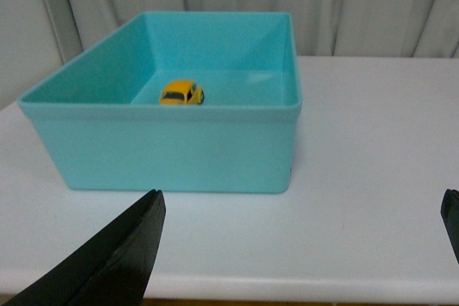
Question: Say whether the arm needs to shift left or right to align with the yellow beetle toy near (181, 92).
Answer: Left

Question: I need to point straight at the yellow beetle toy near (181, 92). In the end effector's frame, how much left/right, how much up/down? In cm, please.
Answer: 12 centimeters left, 14 centimeters down

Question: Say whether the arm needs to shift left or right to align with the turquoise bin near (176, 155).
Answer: Left

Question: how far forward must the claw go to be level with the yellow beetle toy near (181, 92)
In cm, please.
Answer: 35 centimeters

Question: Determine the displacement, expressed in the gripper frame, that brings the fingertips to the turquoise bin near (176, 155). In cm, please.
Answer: 9 centimeters left, 12 centimeters down, 19 centimeters forward

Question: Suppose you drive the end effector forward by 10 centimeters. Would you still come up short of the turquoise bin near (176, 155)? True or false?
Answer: True

